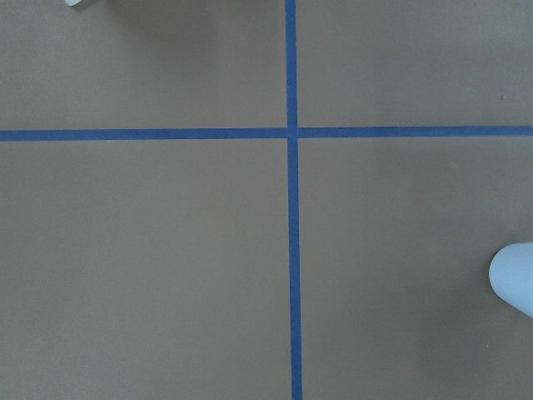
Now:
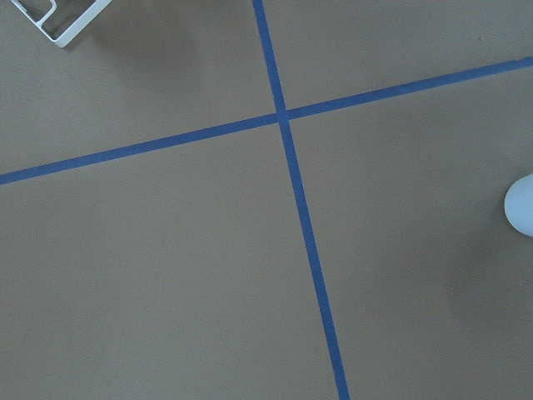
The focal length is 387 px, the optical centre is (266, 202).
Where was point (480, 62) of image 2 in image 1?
[498, 122]
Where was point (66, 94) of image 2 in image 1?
[65, 58]
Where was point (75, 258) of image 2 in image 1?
[43, 237]
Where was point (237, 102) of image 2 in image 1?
[249, 108]
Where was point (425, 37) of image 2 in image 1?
[450, 83]
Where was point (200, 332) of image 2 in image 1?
[163, 338]
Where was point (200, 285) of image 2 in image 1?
[172, 290]
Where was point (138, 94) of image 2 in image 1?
[145, 76]
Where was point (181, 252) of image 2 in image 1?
[159, 252]
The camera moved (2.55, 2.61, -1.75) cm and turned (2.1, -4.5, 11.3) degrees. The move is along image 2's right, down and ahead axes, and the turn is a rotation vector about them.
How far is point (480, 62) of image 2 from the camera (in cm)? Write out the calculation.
Same point in image 1: (498, 122)
Lens distortion: small
Without the rotation = (498, 122) rotated by (-2.1, 4.5, -11.3) degrees = (519, 84)
Disparity in x = 519 - 480 = 39 px
Pixels from centre = 519 - 266 = 253 px
Depth = (focal length * move right - pixels from centre * move ahead) / disparity = (387 * 2.55 - 253 * (-1.75)) / 39 = (986.85 - (-442.75)) / 39 = 1429.6 / 39 = 36.7 cm
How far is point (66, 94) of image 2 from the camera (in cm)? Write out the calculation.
Same point in image 1: (65, 58)
Lens distortion: small
Without the rotation = (65, 58) rotated by (-2.1, 4.5, -11.3) degrees = (82, 116)
Disparity in y = 116 - 94 = 22 px
Pixels from centre = 116 - 202 = -86 px
Depth = (focal length * move down - pixels from centre * move ahead) / disparity = (387 * 2.61 - (-86) * (-1.75)) / 22 = (1010.07 - 150.5) / 22 = 859.57 / 22 = 39.1 cm
